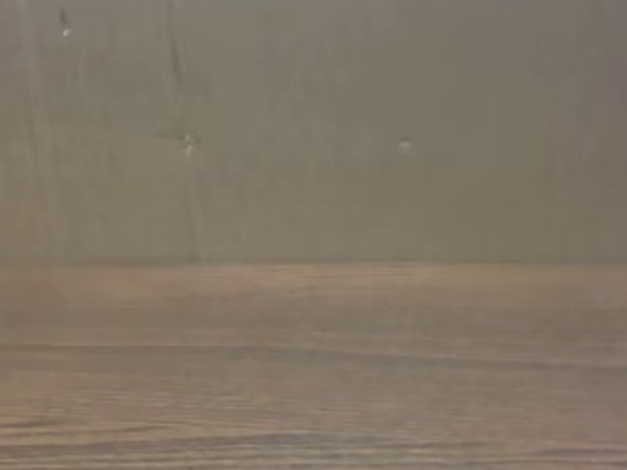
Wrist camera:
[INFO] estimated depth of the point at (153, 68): 597mm
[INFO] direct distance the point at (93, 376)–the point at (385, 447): 212mm
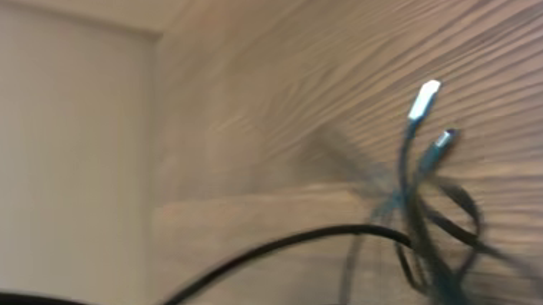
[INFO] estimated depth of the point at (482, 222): 318mm
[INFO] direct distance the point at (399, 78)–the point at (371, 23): 67mm
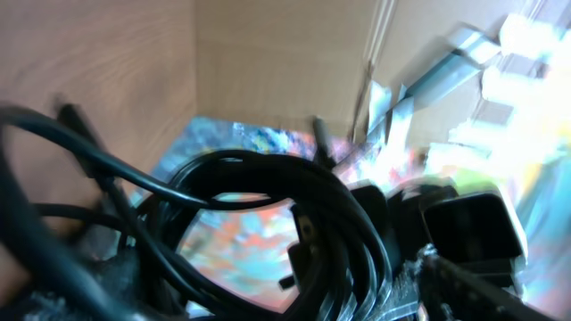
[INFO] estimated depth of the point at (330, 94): 762mm
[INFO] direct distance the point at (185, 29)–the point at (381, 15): 440mm
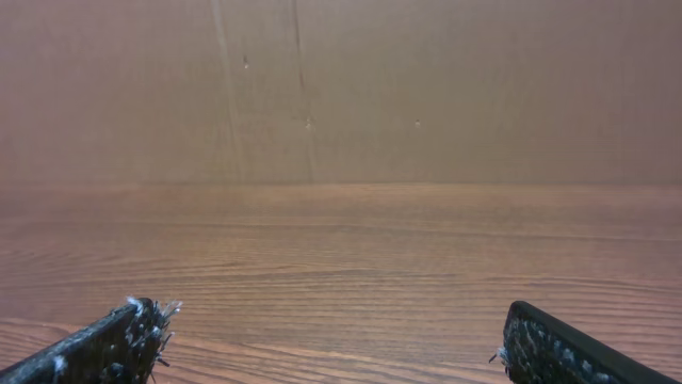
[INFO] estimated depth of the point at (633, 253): 397mm
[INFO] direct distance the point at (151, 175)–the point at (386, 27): 554mm
